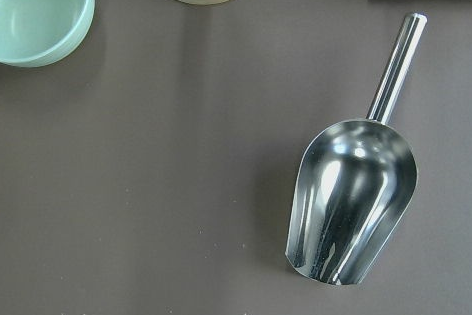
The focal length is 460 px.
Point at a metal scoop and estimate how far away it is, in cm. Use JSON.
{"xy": [359, 172], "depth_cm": 41.1}
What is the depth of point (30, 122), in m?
0.471
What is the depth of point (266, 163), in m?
0.444
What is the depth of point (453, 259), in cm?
42.0
